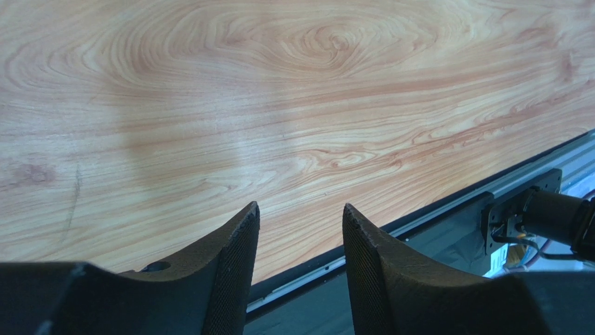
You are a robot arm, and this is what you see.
Prompt: What depth does the camera see the surface at (237, 51) at? (in metres) Just the number.
Response: 0.187

Prompt: What depth does the camera see the surface at (541, 113) at? (in metres) Just the number.
Response: 0.410

Prompt: What depth does the camera see the surface at (232, 319) at? (in metres) Just the number.
Response: 0.093

Prompt: What depth does the camera see the surface at (228, 123) at? (in metres) Just the number.
Response: 0.193

Prompt: What depth does the camera see the surface at (512, 227) at? (in metres) Just the number.
Response: 0.403

Prompt: What depth does the camera see the surface at (193, 73) at? (in metres) Just the number.
Response: 0.177

Prompt: For this image, determine the depth of the surface at (198, 308). (in metres) Just the number.
Response: 0.062

Prompt: Now find how far the surface at (193, 73) is from the surface at (541, 113). (in metres) Just the number.
Response: 0.457

